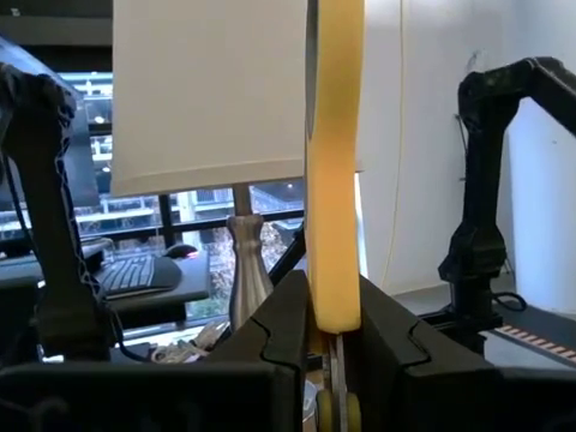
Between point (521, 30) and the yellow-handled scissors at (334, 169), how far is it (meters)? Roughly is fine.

3.04 m

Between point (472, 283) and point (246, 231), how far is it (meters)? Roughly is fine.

0.42 m

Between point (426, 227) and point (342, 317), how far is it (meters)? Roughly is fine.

3.03 m

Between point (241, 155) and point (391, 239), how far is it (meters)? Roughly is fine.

2.69 m

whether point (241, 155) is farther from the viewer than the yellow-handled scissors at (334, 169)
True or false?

true

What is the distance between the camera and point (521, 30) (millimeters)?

2466 mm

